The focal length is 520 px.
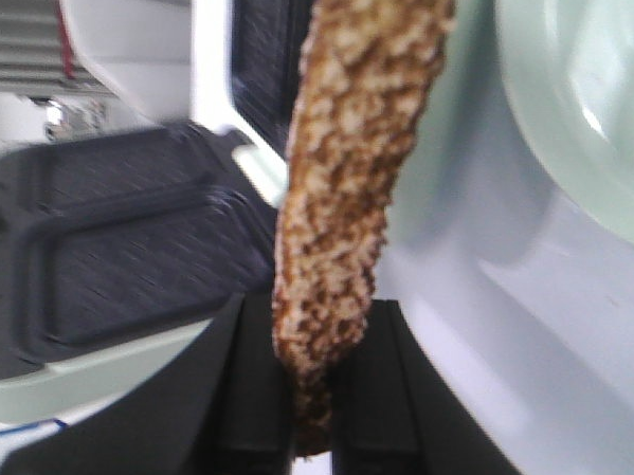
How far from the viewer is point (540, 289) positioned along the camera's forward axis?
0.797 ft

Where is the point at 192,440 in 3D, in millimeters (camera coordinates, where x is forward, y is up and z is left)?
(65, -25, 15)

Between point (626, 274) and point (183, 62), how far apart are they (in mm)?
1142

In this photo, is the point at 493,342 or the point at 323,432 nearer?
the point at 323,432

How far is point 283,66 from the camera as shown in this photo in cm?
32.9

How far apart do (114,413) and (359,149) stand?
0.161 ft

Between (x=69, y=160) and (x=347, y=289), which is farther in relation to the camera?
(x=69, y=160)

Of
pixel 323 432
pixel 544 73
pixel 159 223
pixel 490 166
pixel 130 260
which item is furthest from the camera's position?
pixel 159 223

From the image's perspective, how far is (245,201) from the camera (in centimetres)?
33.4

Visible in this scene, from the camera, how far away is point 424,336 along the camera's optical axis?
328 mm

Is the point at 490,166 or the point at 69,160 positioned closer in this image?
the point at 490,166

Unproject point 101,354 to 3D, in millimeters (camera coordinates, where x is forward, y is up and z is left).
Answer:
(222, -49, 91)

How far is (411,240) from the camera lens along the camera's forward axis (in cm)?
32.9

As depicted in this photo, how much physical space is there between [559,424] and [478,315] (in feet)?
0.21

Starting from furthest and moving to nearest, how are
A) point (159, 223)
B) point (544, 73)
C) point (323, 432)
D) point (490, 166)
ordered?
point (159, 223) > point (490, 166) > point (544, 73) > point (323, 432)

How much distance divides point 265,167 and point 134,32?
947 mm

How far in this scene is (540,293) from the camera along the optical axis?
0.798 feet

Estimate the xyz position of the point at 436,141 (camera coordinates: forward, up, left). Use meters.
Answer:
(0.243, 0.045, -0.056)

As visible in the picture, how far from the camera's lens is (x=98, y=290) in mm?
264

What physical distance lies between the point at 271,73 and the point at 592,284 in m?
0.24

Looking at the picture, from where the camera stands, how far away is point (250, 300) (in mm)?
109

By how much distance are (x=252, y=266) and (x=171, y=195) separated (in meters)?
0.10

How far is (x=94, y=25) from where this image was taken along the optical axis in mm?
1118
